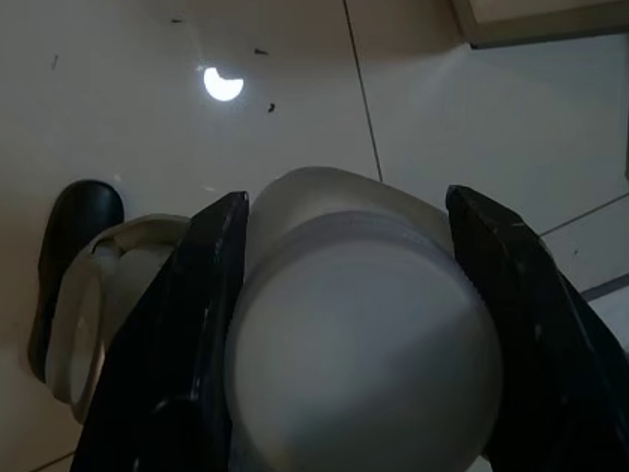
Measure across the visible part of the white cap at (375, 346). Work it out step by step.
Actual span ≈ 3.4 cm
Opposite edges: (231, 323), (501, 366)
Apparent span = √((501 - 231)² + (366 - 323)²) = 273 px
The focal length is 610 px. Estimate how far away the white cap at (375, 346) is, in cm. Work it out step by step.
Depth = focal length × actual span / apparent span = 610 × 3.4 / 273 = 7.6 cm
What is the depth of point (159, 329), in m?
0.072
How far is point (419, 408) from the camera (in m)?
0.074
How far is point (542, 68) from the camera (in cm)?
84.8
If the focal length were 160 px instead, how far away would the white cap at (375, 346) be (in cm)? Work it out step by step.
Depth = focal length × actual span / apparent span = 160 × 3.4 / 273 = 2.0 cm
